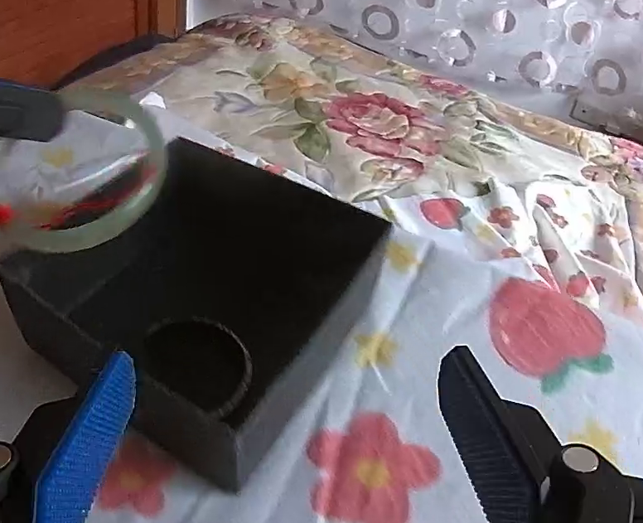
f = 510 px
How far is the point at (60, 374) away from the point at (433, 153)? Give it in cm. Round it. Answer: 86 centimetres
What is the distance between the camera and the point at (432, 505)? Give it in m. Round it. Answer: 0.19 metres
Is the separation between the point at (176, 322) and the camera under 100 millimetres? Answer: No
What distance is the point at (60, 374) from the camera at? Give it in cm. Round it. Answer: 21 centimetres
